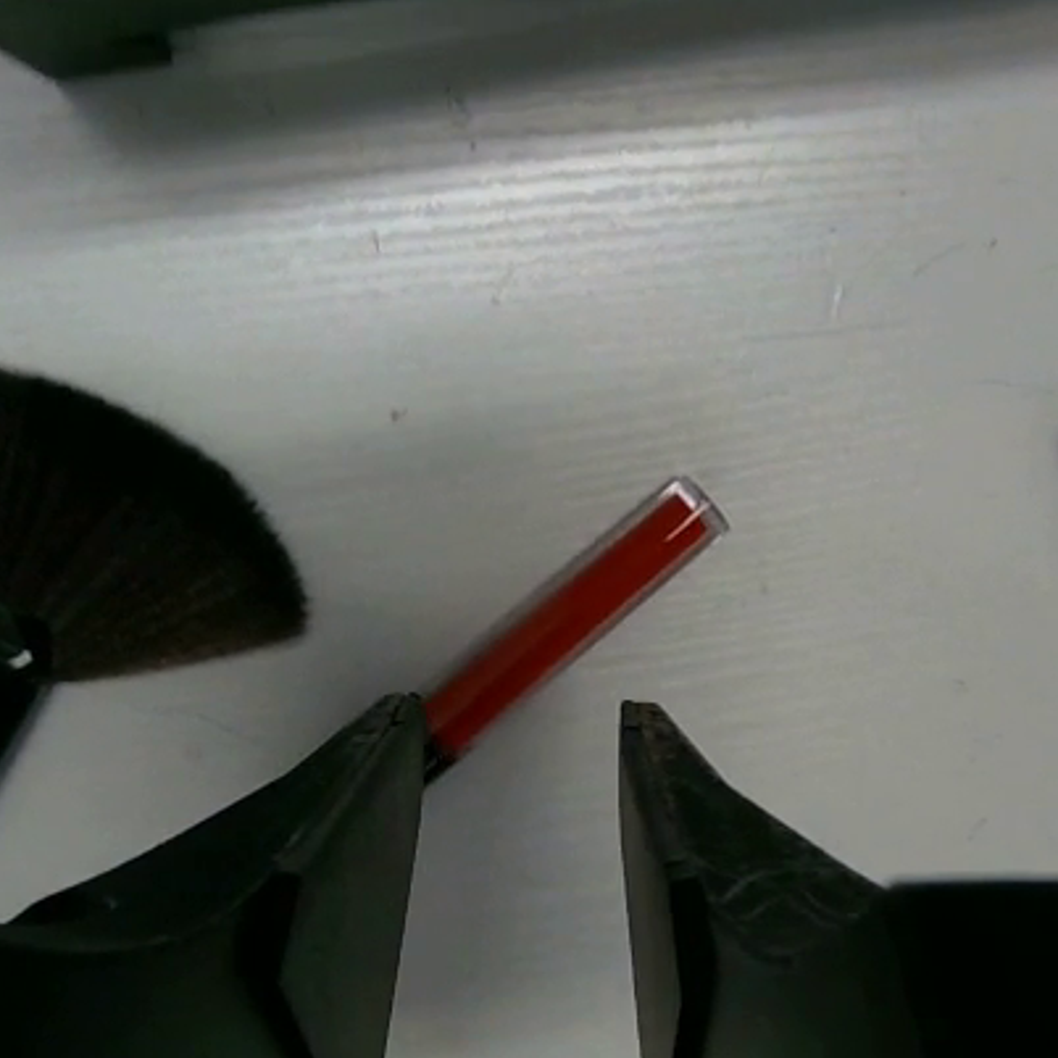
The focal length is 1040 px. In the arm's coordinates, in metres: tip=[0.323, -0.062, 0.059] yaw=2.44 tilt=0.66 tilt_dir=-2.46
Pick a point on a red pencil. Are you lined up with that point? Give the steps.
Red pencil: pixel (575, 611)
Going straight down, the gripper lands at: (493, 642)
Gap right in the image ~ 0.015 m
Gap up in the image ~ 0.006 m
Image right, in the arm's axes = (cos(yaw), sin(yaw)) = (cos(2.44), sin(2.44)) = (-0.764, 0.645)
Image up, in the arm's axes = (-sin(yaw), cos(yaw)) = (-0.645, -0.764)
Move = gap right * image right + gap up * image up = 0.015 * (-0.764, 0.645) + 0.006 * (-0.645, -0.764) = (-0.015, 0.005) m
Target = tip + move = (0.323, -0.062) + (-0.015, 0.005) = (0.308, -0.057) m
Length of the move = sqrt((-0.015)**2 + 0.005**2) = 0.016 m
Lined up (within 0.02 m)? 0.016 < 0.02, so yes
